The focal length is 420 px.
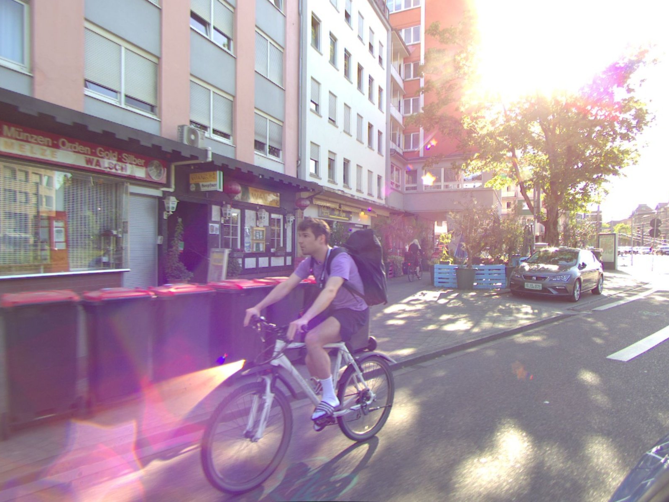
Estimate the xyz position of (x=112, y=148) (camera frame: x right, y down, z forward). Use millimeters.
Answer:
(-5240, -2326, 9669)

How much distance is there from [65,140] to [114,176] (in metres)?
1.33

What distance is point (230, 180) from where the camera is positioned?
12711mm

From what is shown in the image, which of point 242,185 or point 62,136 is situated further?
point 242,185

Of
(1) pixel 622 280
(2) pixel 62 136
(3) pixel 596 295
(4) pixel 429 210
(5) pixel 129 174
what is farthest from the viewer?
(4) pixel 429 210

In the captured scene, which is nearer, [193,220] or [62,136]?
[62,136]

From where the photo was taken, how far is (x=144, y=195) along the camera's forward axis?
1088 cm

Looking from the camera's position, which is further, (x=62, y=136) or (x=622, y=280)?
(x=622, y=280)

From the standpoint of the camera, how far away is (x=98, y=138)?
360 inches

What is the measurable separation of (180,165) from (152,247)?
95.3 inches

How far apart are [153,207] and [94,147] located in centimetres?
225

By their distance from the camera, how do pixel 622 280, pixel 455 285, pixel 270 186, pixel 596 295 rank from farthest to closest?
pixel 622 280, pixel 270 186, pixel 455 285, pixel 596 295

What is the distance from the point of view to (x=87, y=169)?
30.4 ft

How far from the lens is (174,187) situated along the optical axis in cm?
1170

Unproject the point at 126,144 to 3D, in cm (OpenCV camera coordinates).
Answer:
(-487, -241, 958)

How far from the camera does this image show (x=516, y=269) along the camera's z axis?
41.0ft

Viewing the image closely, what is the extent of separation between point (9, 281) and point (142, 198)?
3661 millimetres

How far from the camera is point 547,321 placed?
327 inches

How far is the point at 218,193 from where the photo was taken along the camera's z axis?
13.4m

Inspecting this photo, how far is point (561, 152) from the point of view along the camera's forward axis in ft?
60.5

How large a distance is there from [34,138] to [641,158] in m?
24.4

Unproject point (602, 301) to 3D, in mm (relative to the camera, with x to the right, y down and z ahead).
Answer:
(7167, 1312, 11290)

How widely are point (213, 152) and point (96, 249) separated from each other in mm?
4790
